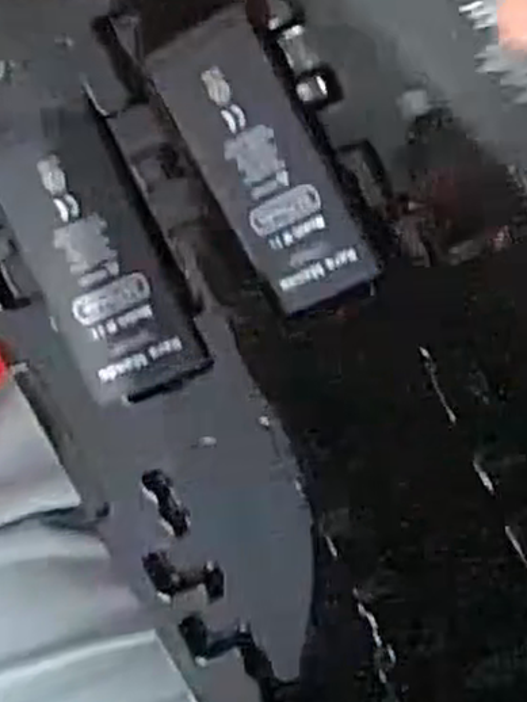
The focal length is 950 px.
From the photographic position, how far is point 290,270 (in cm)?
33.0

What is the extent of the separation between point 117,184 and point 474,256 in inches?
4.99

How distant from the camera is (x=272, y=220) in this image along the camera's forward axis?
0.33 metres

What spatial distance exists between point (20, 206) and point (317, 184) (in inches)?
4.10

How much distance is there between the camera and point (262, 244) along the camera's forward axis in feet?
1.08

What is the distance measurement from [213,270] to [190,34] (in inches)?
3.21

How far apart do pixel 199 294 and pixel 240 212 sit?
0.109 feet

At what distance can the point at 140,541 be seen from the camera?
1.256ft

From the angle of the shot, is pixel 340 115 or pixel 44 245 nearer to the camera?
pixel 340 115

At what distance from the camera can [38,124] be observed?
0.34 meters

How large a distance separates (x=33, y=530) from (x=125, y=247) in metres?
0.26

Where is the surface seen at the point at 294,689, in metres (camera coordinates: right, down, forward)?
(0.013, 0.124, 0.387)

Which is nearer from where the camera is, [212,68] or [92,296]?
[212,68]

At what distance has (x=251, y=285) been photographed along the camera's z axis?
33.8cm

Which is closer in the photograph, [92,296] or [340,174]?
[340,174]

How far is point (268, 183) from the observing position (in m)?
0.32

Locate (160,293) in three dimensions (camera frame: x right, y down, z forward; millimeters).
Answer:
(-36, -21, 343)

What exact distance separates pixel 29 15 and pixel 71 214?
69mm

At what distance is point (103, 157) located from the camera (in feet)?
1.10

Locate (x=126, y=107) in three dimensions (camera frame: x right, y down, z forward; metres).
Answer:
(-0.047, -0.083, 0.327)

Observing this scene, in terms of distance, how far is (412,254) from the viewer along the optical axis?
1.052 feet
